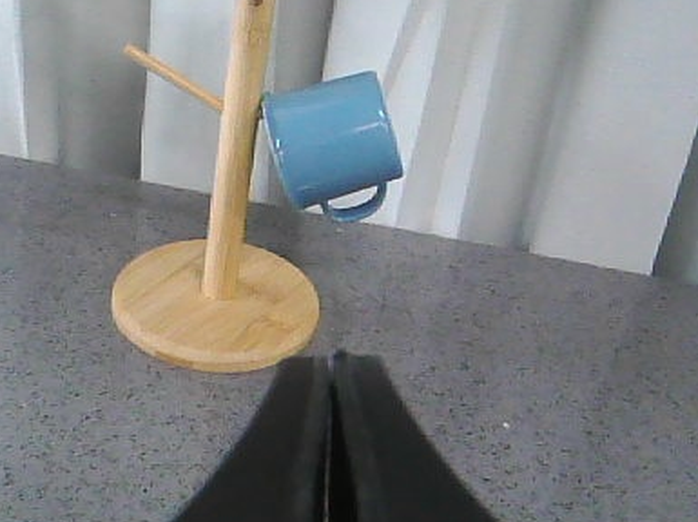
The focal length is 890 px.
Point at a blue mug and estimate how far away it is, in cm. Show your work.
Location: (330, 135)
Endpoints: (276, 165), (394, 138)
Size in pixels = sqrt((394 - 276)^2 + (165 - 138)^2) = 121 px
True size ≈ 6.8 cm
Depth = focal length * true size / size in pixels = 890 * 6.8 / 121 = 50.0 cm
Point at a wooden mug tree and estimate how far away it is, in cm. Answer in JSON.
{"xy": [214, 303], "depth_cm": 55.6}
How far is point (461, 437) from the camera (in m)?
0.500
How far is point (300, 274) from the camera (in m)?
0.597
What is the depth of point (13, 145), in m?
0.708
